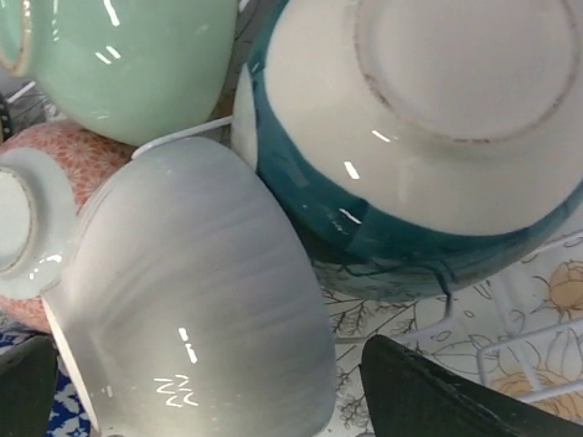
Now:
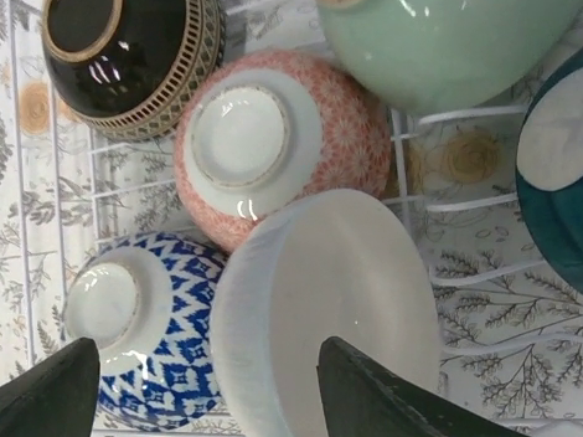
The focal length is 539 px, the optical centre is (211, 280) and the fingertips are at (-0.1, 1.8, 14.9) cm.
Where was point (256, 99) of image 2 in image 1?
out of view
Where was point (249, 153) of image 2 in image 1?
[10, 234]
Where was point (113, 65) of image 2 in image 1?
out of view
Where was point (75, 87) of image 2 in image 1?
out of view
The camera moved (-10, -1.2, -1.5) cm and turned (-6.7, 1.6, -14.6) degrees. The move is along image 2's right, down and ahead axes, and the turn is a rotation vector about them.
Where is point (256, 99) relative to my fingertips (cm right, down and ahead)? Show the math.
Match in image 1: out of view, so can't triangulate
Depth by eye ≈ 23.8 cm
Right of the camera = (x - centre x) * depth / focal length = (256 - 211) * 23.8 / 539 = 2.0 cm
Down from the camera = (y - centre y) * depth / focal length = (99 - 280) * 23.8 / 539 = -8.0 cm
Offset = (right, down, depth) - fingertips = (2.0, -8.0, 23.8) - (-0.1, 1.8, 14.9) = (2.1, -9.8, 8.9) cm
Is that point where the fingertips would close? no
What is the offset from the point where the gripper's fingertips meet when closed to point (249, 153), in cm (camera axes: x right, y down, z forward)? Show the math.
Match in image 1: (10, 234)
Lens distortion: small
With the camera's turn undone = (10, 234) rotated by (6.7, -1.6, 14.6) degrees = (15, 116)
Disparity in x = 15 - 249 = -234 px
Pixels from centre = 15 - 211 = -196 px
Depth = (focal length * move right - pixels from centre * move ahead) / disparity = (539 * (-10) - (-196) * (-1.5)) / (-234) = (-5390 - 294) / (-234) = -5684 / (-234) = 24.3 cm
Right of the camera = (x - centre x) * depth / focal length = (249 - 211) * 24.3 / 539 = 1.7 cm
Down from the camera = (y - centre y) * depth / focal length = (153 - 280) * 24.3 / 539 = -5.7 cm
Offset = (right, down, depth) - fingertips = (1.7, -5.7, 24.3) - (-0.1, 1.8, 14.9) = (1.8, -7.5, 9.4) cm
Is that point where the fingertips would close? no
